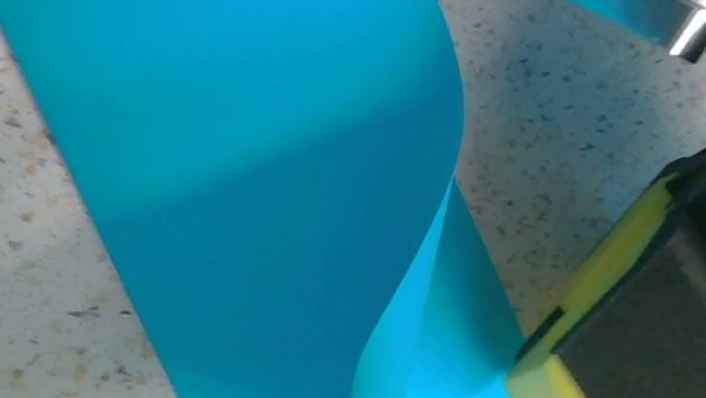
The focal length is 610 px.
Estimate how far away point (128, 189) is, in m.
0.153
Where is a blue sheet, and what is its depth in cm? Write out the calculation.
Pixel: (228, 38)
Edges: (96, 224), (454, 52)
Span in the image = sqrt((454 - 96)^2 + (224 - 52)^2) = 397 px
True span ≈ 11.2 cm
Depth = focal length * true span / span in the image = 610 * 11.2 / 397 = 17.2 cm
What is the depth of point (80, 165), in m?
0.150
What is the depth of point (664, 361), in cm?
11.6
